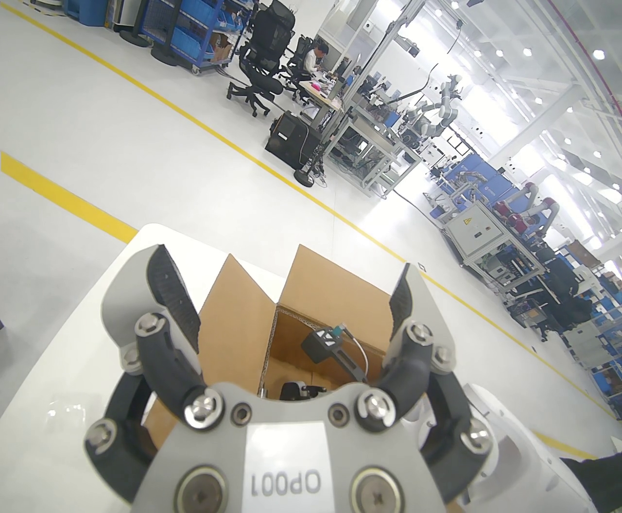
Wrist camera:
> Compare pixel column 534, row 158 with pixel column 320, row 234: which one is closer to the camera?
pixel column 320, row 234
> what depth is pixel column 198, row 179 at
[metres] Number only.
1.66
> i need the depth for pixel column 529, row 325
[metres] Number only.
4.16
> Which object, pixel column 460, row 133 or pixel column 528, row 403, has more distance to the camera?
pixel column 460, row 133
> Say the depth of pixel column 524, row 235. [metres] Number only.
3.86
